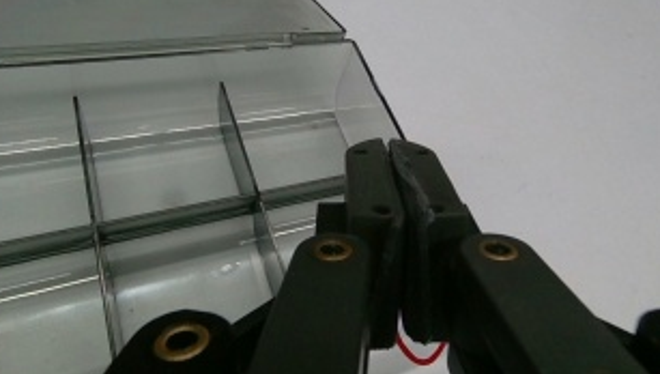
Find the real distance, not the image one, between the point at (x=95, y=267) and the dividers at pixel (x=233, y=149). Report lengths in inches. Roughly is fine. They're about 3 in apart.
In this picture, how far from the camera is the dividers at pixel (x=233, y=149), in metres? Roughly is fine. Roughly 0.21 m from the viewpoint.
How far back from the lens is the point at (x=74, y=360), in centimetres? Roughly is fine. It's 16 cm away.
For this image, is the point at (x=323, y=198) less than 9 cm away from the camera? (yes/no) no
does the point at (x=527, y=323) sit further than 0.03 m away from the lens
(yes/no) yes
